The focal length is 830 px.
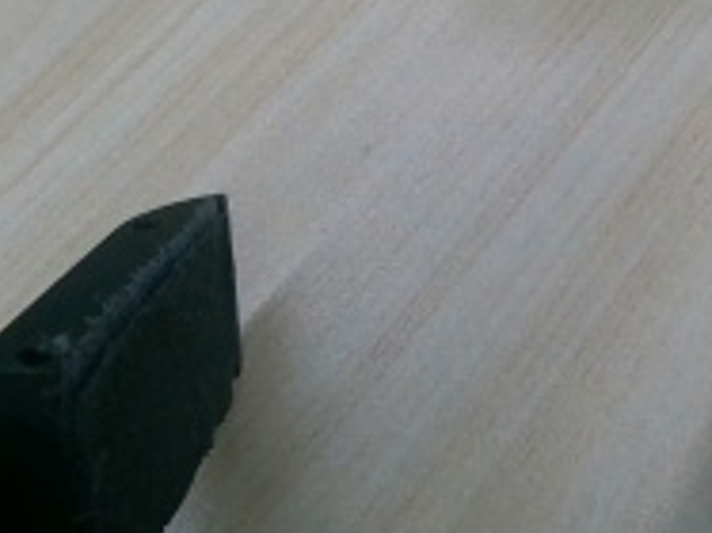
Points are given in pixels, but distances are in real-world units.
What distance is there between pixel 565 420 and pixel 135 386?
0.05m

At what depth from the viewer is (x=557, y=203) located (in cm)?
11.1

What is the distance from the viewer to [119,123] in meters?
0.13

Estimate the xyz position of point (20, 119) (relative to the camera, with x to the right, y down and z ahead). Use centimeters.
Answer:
(-4.8, -2.2, 12.8)

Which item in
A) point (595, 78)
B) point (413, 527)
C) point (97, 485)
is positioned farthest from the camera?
point (595, 78)

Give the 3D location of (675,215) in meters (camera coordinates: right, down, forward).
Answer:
(0.044, -0.007, 0.108)

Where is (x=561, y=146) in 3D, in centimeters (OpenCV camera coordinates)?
(2.9, -1.7, 11.5)

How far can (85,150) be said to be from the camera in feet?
0.41

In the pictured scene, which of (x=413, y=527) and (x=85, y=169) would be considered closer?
(x=413, y=527)

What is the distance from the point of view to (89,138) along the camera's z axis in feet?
0.41

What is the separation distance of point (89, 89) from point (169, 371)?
0.07m

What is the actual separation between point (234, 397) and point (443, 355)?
1.04 inches

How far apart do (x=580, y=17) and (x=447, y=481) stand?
73mm

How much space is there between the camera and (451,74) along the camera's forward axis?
4.80 inches

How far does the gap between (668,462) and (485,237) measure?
37 mm

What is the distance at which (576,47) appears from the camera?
0.12 meters

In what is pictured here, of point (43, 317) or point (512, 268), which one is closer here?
point (43, 317)

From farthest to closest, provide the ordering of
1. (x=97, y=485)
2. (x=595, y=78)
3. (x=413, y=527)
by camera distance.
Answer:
(x=595, y=78)
(x=413, y=527)
(x=97, y=485)

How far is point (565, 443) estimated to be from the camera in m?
0.10

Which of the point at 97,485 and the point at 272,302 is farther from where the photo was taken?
the point at 272,302

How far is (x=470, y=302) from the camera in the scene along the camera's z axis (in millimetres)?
107

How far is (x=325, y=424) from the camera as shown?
0.341 feet
